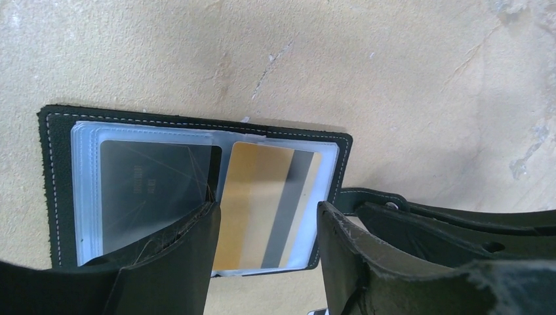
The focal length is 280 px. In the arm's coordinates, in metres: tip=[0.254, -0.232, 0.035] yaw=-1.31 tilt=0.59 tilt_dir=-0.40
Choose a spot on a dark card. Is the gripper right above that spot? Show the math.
Dark card: at (158, 176)
Where the gripper would land: (256, 192)
Offset right in the image ≈ -0.050 m
Offset up in the image ≈ 0.018 m
Image right, in the arm's axes = (cos(yaw), sin(yaw)) = (cos(-1.31), sin(-1.31)) = (0.258, -0.966)
Image up, in the arm's axes = (-sin(yaw), cos(yaw)) = (0.966, 0.258)
Move = offset right × image right + offset up × image up = -0.050 × (0.258, -0.966) + 0.018 × (0.966, 0.258) = (0.004, 0.053) m
Goal = tip + move = (0.254, -0.232) + (0.004, 0.053) = (0.258, -0.179) m
Distance to move = √(0.004² + 0.053²) = 0.053 m
Lined up (within 0.02 m)? 0.053 ≥ 0.02, so no
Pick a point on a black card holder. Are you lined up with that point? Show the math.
Black card holder: at (58, 116)
Where the gripper would land: (256, 192)
Offset right in the image ≈ -0.086 m
Offset up in the image ≈ 0.051 m
Image right, in the arm's axes = (cos(yaw), sin(yaw)) = (cos(-1.31), sin(-1.31)) = (0.258, -0.966)
Image up, in the arm's axes = (-sin(yaw), cos(yaw)) = (0.966, 0.258)
Move = offset right × image right + offset up × image up = -0.086 × (0.258, -0.966) + 0.051 × (0.966, 0.258) = (0.027, 0.096) m
Goal = tip + move = (0.254, -0.232) + (0.027, 0.096) = (0.281, -0.136) m
Distance to move = √(0.027² + 0.096²) = 0.100 m
Lined up (within 0.02 m)? 0.100 ≥ 0.02, so no
